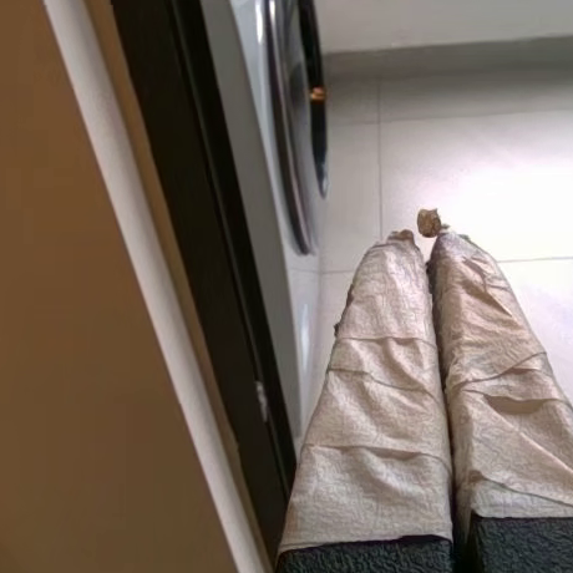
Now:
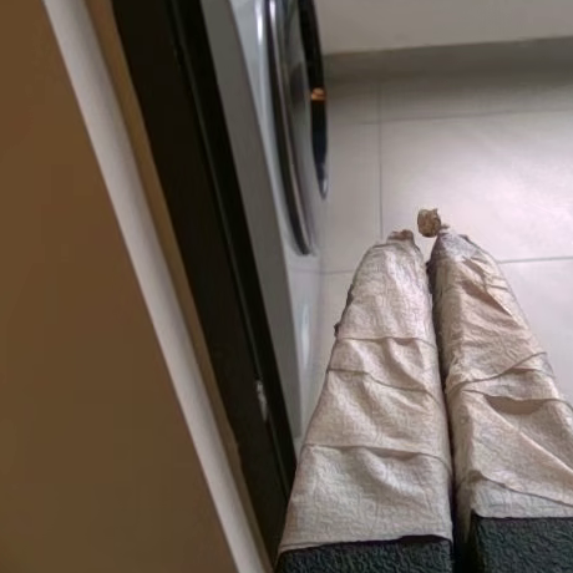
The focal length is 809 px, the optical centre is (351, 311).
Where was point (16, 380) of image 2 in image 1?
[15, 380]
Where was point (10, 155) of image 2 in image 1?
[9, 154]
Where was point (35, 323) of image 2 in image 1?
[34, 323]
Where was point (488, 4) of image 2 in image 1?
[488, 3]
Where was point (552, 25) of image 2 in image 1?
[552, 25]
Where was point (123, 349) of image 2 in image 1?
[123, 349]
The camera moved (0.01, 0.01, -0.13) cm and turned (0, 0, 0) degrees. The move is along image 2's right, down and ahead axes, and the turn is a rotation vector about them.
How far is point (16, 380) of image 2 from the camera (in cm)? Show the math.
Same point in image 1: (15, 380)
Lens distortion: small
With the camera's turn undone = (15, 380) rotated by (0, 0, 0) degrees = (15, 380)
Disparity in x = 15 - 16 = -1 px, too small to triangulate
Estimated depth: about 61.4 cm
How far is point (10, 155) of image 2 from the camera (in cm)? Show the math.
Same point in image 1: (9, 154)
Lens distortion: small
With the camera's turn undone = (9, 154) rotated by (0, 0, 0) degrees = (9, 154)
Disparity in x = 9 - 10 = -1 px, too small to triangulate
Estimated depth: about 47.8 cm
